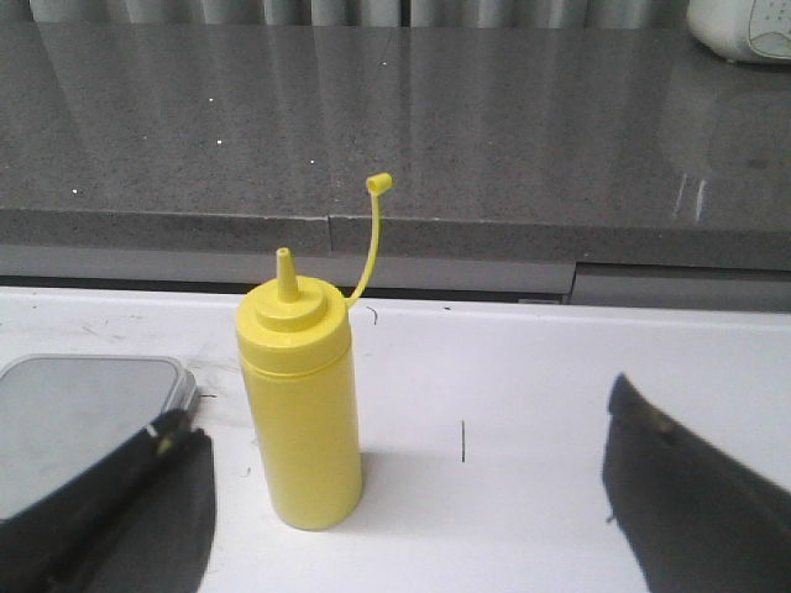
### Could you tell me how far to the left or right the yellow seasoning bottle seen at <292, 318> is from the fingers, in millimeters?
54 mm left, more or less.

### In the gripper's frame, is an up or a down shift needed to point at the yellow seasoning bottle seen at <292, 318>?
It's down in the gripper's frame.

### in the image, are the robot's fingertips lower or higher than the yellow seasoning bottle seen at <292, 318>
The robot's fingertips are lower in the image.

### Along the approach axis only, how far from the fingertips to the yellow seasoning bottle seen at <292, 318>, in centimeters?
18.1 cm along the approach axis.

